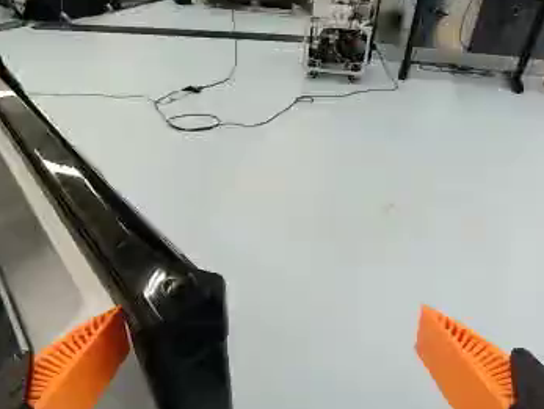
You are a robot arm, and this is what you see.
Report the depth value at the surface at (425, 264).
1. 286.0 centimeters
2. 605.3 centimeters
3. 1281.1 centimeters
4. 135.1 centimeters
4. 135.1 centimeters
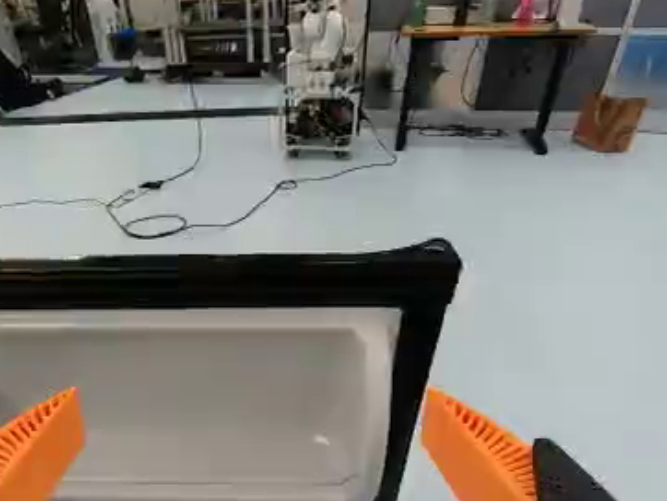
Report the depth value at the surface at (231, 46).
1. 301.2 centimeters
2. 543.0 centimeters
2. 543.0 centimeters
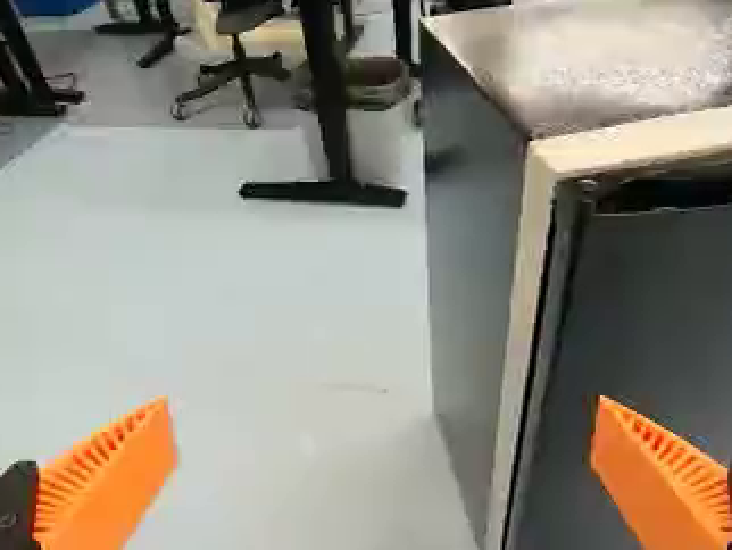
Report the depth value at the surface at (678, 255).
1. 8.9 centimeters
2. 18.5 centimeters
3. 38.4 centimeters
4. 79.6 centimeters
3. 38.4 centimeters
